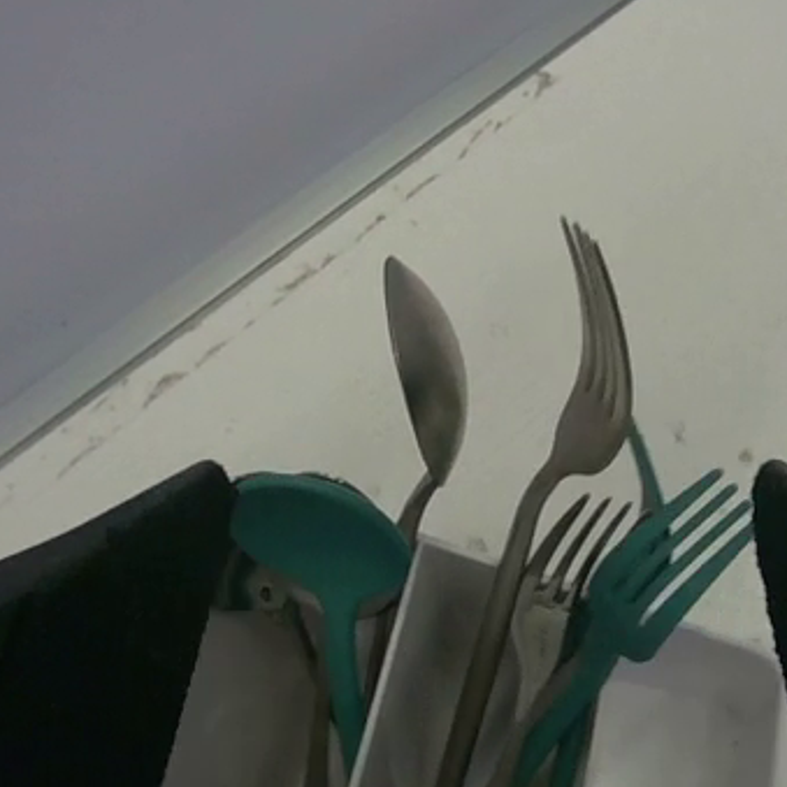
Along the approach axis only, how far from the fingertips to the teal plastic utensil located at column 312, row 530? A rough figure will do. -> Estimated 23 mm.
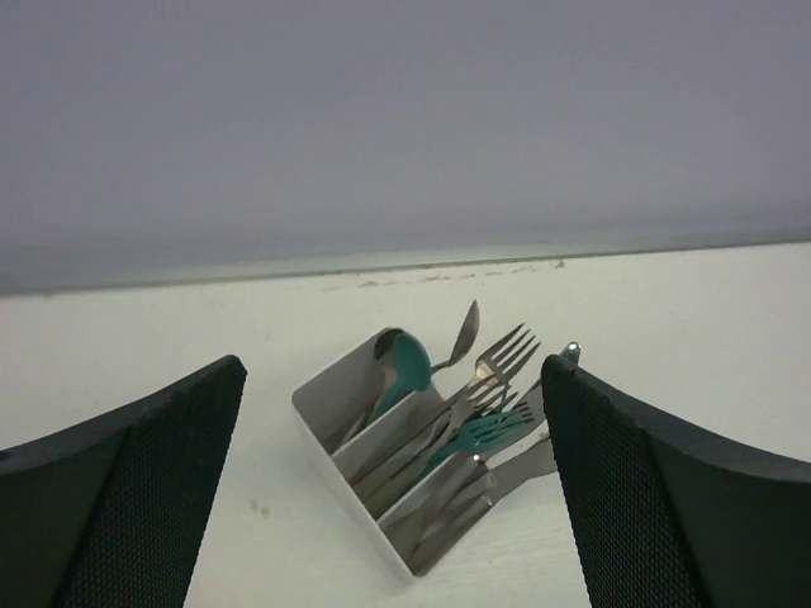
Along the approach axis only, how far from the fingertips to the silver metal spoon located at column 469, row 332? A rough figure will do. -> Estimated 134 mm.
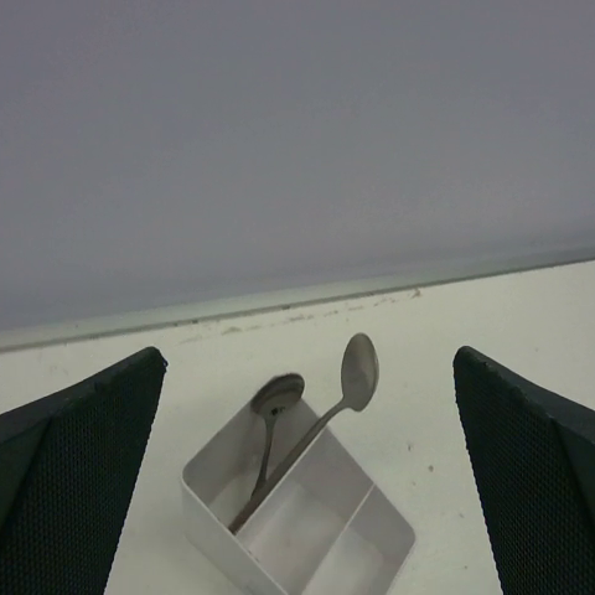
Along the approach axis only, how far from the fingertips to the silver spoon located at column 361, row 362? A rough figure will do. -> Estimated 96 mm.
